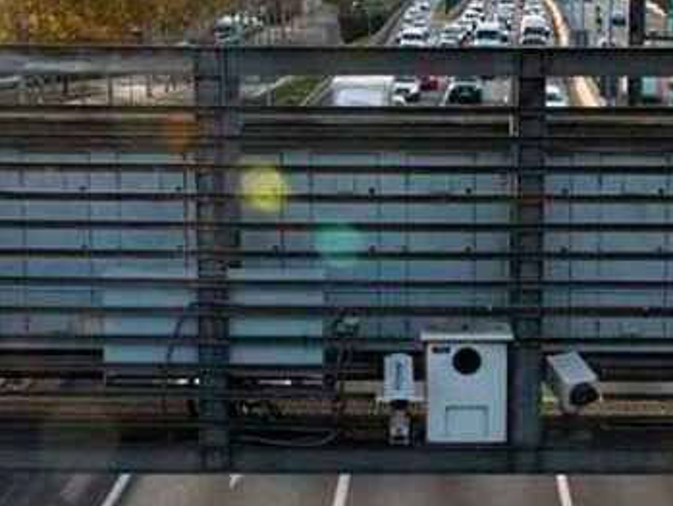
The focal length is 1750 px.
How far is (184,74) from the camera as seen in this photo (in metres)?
12.0

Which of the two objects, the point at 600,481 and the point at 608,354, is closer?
the point at 608,354

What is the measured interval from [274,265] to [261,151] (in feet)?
3.48

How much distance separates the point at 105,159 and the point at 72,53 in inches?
119

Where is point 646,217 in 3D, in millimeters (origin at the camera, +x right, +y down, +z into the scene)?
(2263, -263, 12680)

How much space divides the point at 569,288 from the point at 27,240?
4.16 metres

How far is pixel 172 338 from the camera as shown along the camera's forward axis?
38.5ft

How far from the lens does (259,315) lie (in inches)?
462

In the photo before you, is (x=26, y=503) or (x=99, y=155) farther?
(x=26, y=503)

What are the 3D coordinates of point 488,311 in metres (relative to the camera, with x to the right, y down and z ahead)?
(1.01, 0.39, 11.53)

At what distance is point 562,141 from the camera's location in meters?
12.0

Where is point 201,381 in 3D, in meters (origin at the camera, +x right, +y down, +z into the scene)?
(-0.90, 0.86, 11.81)

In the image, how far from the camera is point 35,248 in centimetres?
1286

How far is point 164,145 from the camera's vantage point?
12.4m

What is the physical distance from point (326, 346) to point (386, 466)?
130 cm

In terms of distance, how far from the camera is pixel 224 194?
11518mm

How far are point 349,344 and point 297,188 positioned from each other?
1.43 metres

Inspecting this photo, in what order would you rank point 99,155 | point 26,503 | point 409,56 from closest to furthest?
point 409,56
point 99,155
point 26,503

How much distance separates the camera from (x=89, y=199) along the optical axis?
12.0 m

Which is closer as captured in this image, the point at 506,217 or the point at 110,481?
the point at 506,217

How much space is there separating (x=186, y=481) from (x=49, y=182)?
14.9 meters

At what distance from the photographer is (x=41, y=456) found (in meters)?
11.5

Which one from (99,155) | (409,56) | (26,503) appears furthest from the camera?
(26,503)
